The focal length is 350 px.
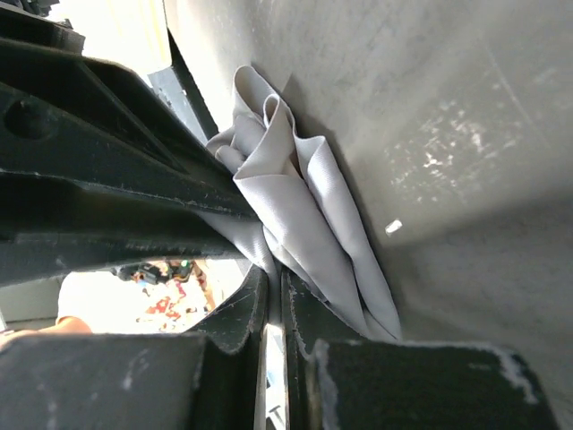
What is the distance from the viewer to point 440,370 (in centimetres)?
3.2

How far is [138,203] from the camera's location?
11.7 centimetres

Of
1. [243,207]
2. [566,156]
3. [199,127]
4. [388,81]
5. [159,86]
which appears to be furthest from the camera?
[159,86]

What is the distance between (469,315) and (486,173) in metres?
0.034

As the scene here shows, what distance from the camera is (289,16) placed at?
0.278ft

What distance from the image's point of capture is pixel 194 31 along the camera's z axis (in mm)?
164

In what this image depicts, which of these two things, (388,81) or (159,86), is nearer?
(388,81)

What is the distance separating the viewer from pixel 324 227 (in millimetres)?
102

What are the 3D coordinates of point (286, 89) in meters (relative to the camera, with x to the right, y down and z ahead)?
(0.000, -0.038, 0.104)

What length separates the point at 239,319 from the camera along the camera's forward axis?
0.083 m

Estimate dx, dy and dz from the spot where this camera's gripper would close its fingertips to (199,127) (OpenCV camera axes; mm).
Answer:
(-60, -86, 105)

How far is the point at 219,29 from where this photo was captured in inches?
5.21

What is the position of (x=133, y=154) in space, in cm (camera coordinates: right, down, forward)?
(-4.0, -1.7, 9.2)

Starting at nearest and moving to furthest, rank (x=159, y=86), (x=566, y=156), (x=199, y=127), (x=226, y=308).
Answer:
1. (x=566, y=156)
2. (x=226, y=308)
3. (x=199, y=127)
4. (x=159, y=86)

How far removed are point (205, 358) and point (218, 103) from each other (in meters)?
0.168

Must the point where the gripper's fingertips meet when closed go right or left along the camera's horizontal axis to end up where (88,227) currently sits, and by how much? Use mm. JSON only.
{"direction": "left", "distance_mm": 53}

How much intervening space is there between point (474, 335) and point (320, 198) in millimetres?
50

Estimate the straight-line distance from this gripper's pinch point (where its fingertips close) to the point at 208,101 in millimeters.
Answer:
108

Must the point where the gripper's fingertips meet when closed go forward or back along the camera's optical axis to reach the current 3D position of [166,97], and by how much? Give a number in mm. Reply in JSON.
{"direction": "forward", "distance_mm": 155}

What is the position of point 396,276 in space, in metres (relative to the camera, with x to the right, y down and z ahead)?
(0.029, 0.015, 0.093)

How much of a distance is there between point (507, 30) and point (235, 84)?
0.093 meters

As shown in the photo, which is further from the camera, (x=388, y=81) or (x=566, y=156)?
(x=388, y=81)

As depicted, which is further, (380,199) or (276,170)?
(276,170)

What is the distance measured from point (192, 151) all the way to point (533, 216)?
0.359ft

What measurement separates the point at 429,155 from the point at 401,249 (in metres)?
0.029

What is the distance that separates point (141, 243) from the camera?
10.8 centimetres

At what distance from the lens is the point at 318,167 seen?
0.094 meters
